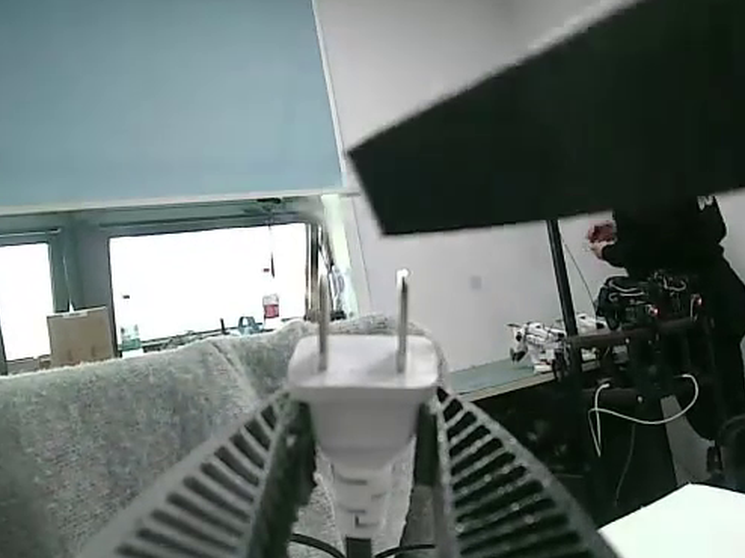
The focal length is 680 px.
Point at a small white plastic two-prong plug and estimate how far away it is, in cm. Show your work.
Pixel: (365, 385)
Edges: (288, 371), (417, 419)
Span in the image = √((417 − 288)² + (419 − 371)²) = 138 px
Real span ≈ 2.4 cm
Distance from the camera = focal length × real span ÷ span in the image = 680 × 2.4 ÷ 138 = 11.8 cm
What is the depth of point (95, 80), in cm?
163.9
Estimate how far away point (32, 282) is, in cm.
165.9
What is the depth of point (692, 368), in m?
1.738
